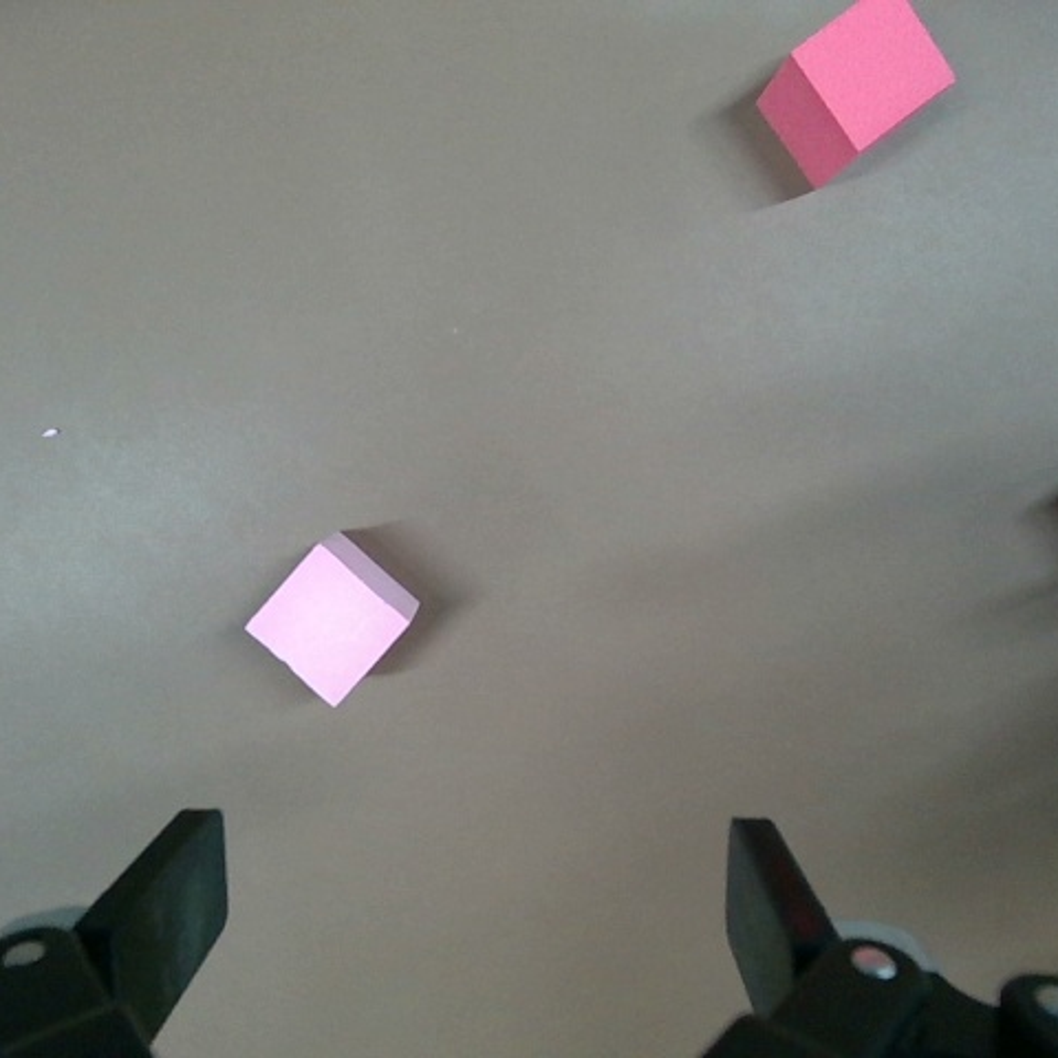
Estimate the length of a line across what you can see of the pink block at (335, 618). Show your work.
Physical size ~ 6.4 cm
Edge pixels: (287, 575), (381, 659)
Size in the image = sqrt((381 - 287)**2 + (659 - 575)**2) = 126 px
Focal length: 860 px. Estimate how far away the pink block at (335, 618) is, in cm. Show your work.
Depth = focal length * physical size / size in the image = 860 * 6.4 / 126 = 43.7 cm
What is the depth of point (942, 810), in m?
0.519
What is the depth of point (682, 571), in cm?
49.9
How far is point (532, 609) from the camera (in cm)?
49.8
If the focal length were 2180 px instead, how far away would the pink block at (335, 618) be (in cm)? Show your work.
Depth = focal length * physical size / size in the image = 2180 * 6.4 / 126 = 110.7 cm
